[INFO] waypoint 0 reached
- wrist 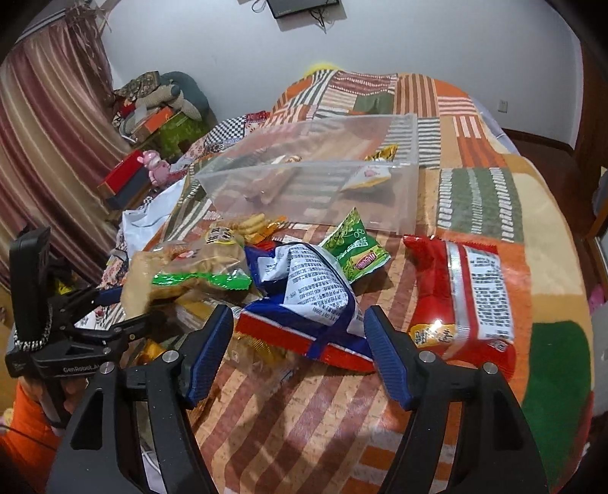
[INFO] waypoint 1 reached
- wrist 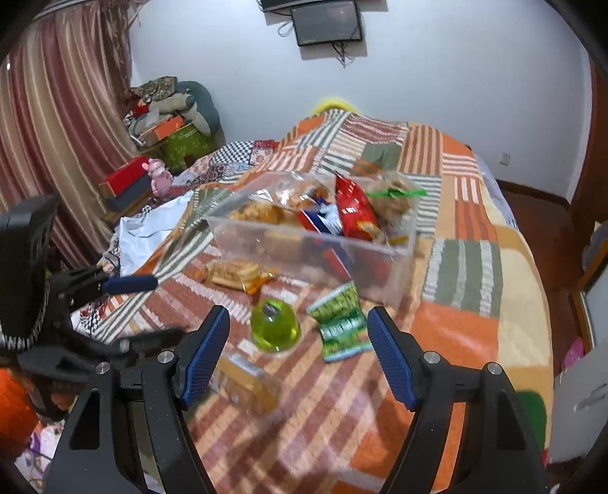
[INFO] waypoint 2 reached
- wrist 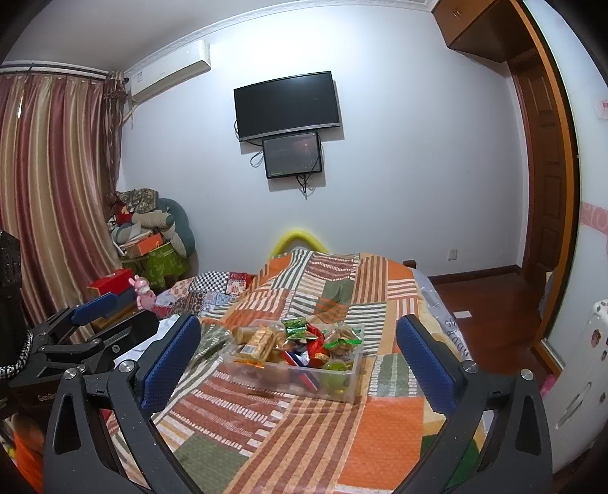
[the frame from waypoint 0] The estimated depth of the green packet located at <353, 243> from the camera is 174 millimeters.
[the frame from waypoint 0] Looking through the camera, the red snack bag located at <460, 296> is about 116 millimeters away.
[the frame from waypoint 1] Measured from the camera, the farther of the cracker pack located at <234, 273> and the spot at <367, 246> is the cracker pack located at <234, 273>.
